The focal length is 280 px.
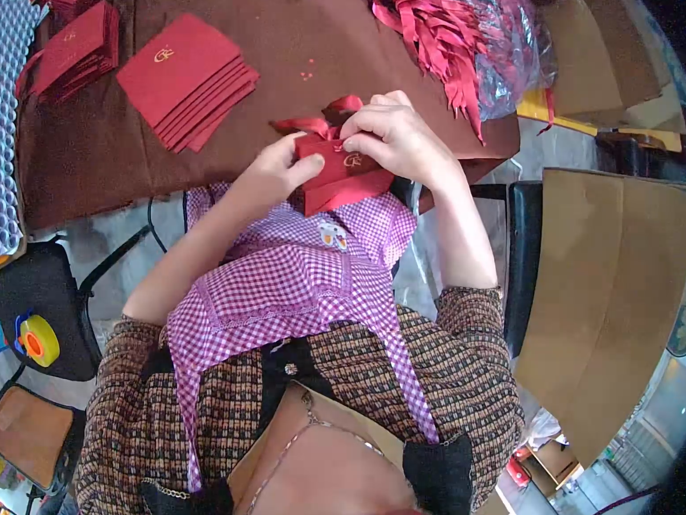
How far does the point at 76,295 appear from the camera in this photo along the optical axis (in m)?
0.381

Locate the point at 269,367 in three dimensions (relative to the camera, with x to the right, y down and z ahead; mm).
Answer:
(-53, 83, 189)

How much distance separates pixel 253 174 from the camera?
26.0cm

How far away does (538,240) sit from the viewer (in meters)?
0.536

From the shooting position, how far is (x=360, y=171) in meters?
0.354

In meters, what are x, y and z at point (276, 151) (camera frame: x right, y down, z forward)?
(-0.069, -0.114, 0.271)

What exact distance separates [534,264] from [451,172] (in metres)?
0.478

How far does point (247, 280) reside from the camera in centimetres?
24.3

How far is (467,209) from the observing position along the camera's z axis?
11.17 inches

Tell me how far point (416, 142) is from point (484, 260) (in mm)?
175

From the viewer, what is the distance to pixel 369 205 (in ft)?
1.385

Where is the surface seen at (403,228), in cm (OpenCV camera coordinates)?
(10.0, -4.7, 44.2)

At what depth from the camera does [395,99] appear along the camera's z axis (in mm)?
262

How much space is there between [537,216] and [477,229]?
37.7 cm

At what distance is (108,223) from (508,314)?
4.235 ft

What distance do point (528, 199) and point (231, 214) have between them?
60.8cm

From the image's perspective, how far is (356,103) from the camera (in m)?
0.289
